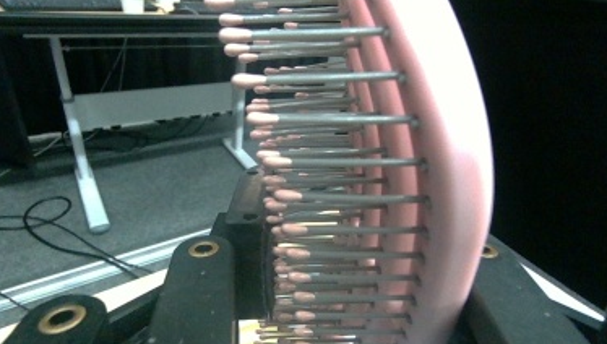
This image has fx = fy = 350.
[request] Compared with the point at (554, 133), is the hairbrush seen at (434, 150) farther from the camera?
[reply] No
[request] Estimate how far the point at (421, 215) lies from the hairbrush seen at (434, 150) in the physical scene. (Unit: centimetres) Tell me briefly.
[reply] The distance of the hairbrush seen at (434, 150) from the point at (421, 215) is about 1.3 cm.
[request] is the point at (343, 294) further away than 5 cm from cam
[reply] Yes
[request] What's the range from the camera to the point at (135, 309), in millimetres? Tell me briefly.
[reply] The depth of the point at (135, 309) is 63 mm.
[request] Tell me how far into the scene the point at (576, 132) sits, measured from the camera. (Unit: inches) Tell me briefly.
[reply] The camera sees the point at (576, 132) at a depth of 37.1 in.
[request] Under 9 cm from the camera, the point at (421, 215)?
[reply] Yes
